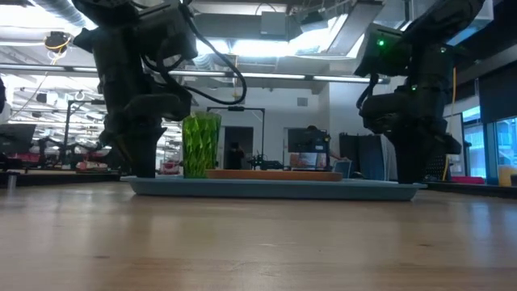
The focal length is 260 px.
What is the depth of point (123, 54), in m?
0.332
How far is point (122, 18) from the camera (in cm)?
34.0
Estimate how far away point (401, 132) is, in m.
0.351
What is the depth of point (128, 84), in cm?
32.9
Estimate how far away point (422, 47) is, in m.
0.374
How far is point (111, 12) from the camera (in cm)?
34.1
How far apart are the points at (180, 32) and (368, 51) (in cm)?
25.5
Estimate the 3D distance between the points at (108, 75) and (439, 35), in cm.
45.3
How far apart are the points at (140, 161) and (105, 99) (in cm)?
9.0
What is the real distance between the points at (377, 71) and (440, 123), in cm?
11.2
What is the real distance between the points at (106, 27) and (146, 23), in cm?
5.8
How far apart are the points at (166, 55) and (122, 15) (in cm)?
7.2
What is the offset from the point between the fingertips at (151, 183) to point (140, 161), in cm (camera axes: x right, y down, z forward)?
-0.7, -3.1, -1.4
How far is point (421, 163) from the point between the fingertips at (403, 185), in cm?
3.7
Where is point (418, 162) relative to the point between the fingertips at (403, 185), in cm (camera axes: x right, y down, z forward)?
1.1, -3.3, -1.5
